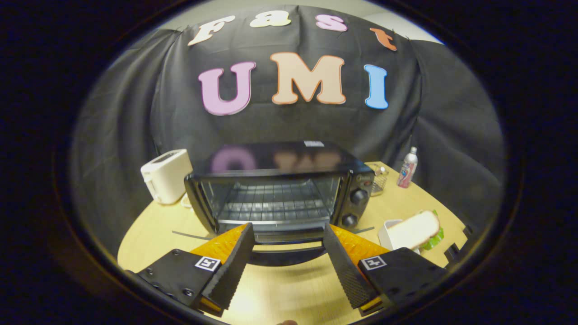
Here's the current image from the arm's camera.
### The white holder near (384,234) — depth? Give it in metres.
0.255

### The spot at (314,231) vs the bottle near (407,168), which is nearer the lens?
spot at (314,231)

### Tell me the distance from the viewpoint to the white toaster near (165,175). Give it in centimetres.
34.5

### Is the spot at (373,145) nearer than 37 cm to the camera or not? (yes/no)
No.

